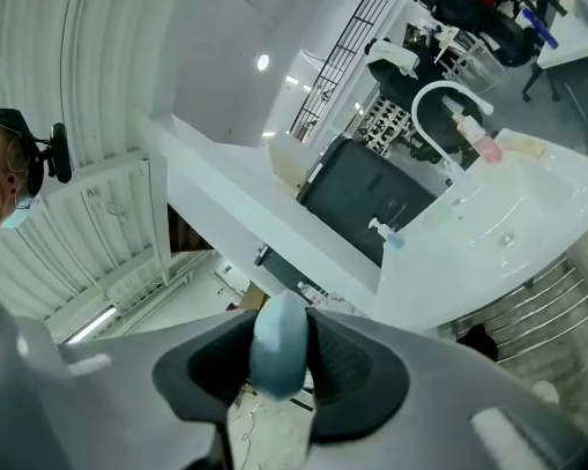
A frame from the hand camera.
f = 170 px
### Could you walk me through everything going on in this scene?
A gripper with dark finger pads is in front of a pale-blue rounded object, in a bright indoor space seen at a steep tilt. To the right is a glossy white sink with a curved white faucet, a bottle of pink liquid and a small bottle with a pump top, with a large dark panel or box behind it. At the left edge, part of a person wearing dark headgear is visible under a high white ceiling.

### the depth at the pale-blue soap bar seen at (281, 345)? In mm, please. Answer in a sentence.
The depth is 86 millimeters.

### How far away from the viewer does the point at (440, 241) sit? In mm, please. Answer in a sentence.
I'd estimate 487 millimeters.

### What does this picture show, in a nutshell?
It shows a tilted, close-up view from a gripper near a white sink in a large, bright indoor space, with part of a person at the left edge.

